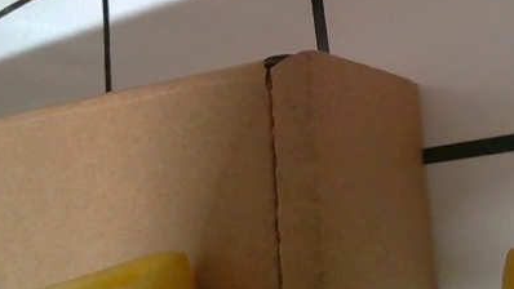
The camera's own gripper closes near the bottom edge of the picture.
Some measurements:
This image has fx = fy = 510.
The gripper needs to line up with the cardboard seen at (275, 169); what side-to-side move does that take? Roughly 1.2 centimeters to the left.
